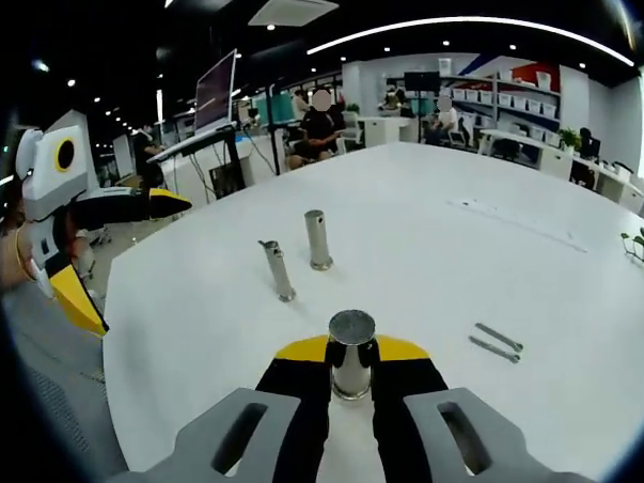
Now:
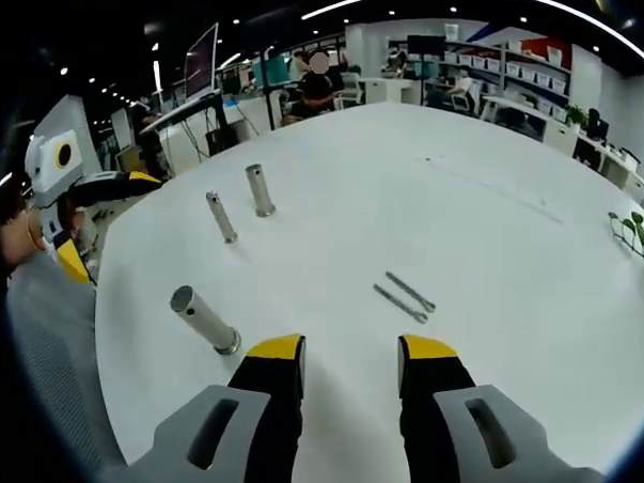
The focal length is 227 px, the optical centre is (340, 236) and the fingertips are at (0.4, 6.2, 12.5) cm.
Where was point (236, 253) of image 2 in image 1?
[299, 315]
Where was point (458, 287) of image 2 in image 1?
[534, 326]
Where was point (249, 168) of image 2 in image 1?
[308, 214]
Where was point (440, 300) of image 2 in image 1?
[524, 340]
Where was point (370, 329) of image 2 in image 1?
[473, 377]
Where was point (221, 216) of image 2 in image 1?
[279, 270]
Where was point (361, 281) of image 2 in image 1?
[453, 333]
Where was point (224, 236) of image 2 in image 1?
[278, 293]
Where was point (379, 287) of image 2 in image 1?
[475, 338]
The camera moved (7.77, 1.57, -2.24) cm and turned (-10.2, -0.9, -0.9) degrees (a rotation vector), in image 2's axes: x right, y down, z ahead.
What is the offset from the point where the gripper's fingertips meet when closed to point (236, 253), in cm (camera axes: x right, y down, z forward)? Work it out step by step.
Match in image 1: (299, 315)
Lens distortion: too large to triangulate
Depth by eye ~ 22.7 cm
Right of the camera ~ -11.2 cm
Down from the camera ~ 1.9 cm
Offset = (right, down, depth) - fingertips = (-11.2, 1.9, 22.7) - (0.4, 6.2, 12.5) = (-11.6, -4.3, 10.2) cm
Would the fingertips close on that exact spot? no
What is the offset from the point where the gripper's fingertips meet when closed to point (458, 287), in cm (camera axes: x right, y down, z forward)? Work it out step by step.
Match in image 1: (534, 326)
Lens distortion: too large to triangulate
Depth by eye ~ 17.3 cm
Right of the camera ~ 10.2 cm
Down from the camera ~ 4.4 cm
Offset = (right, down, depth) - fingertips = (10.2, 4.4, 17.3) - (0.4, 6.2, 12.5) = (9.8, -1.8, 4.8) cm
Would the fingertips close on that exact spot? no
